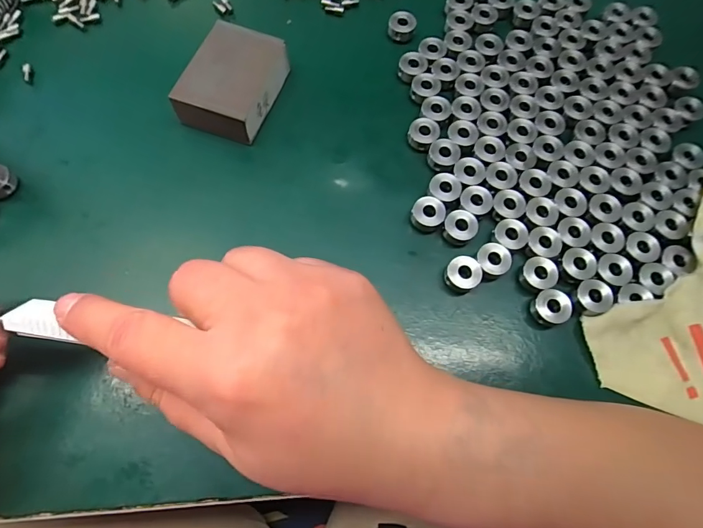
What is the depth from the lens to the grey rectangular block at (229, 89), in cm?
27.1
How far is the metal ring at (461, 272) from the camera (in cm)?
24.1
